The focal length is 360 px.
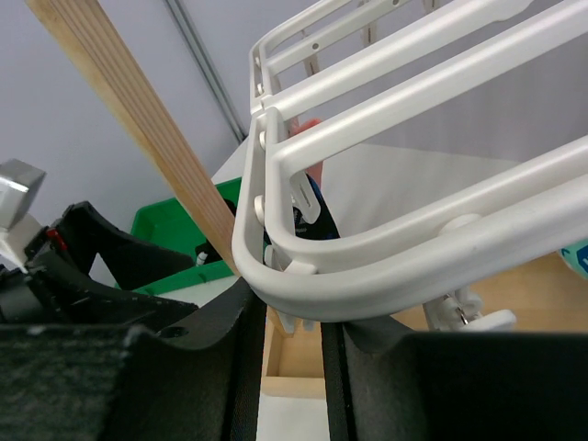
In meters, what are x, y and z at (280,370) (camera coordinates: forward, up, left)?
(0.576, -0.238, 0.028)

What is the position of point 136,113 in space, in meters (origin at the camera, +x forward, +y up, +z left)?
(0.295, 0.090, 0.134)

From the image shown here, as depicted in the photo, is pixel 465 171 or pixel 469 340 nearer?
pixel 469 340

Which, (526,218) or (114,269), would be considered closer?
(526,218)

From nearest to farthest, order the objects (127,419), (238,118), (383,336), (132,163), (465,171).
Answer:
(127,419), (383,336), (465,171), (132,163), (238,118)

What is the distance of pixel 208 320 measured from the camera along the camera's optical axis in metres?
0.084

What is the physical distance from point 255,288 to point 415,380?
6.3 cm

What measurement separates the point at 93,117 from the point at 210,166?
361mm

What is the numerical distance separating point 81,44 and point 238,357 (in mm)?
273

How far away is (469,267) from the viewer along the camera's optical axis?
0.271ft

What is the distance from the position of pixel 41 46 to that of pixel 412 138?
2.475ft

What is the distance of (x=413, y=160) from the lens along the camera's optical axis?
30.81 inches

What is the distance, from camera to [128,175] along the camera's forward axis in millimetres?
864

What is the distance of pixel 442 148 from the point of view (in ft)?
2.522

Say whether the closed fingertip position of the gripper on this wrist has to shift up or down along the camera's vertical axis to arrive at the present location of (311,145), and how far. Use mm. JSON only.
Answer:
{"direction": "up", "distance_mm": 51}

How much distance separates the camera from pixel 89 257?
0.338 m

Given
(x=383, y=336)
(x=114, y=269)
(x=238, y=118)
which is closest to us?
(x=383, y=336)

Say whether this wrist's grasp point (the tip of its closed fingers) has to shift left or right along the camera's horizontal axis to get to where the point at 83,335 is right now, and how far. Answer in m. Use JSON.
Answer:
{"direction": "left", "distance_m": 0.020}

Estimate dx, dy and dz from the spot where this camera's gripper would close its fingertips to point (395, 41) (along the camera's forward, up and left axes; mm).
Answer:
(58, 122, -58)

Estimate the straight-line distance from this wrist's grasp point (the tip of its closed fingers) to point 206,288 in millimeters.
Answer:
626

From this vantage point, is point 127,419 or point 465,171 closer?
point 127,419

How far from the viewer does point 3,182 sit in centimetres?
24.0

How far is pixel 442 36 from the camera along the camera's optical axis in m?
0.203

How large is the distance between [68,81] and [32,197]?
22.78 inches

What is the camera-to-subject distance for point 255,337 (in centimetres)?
10.1

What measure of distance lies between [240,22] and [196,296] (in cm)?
60.9

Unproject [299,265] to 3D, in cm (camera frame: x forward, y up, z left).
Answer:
(9.9, -1.2, 0.0)
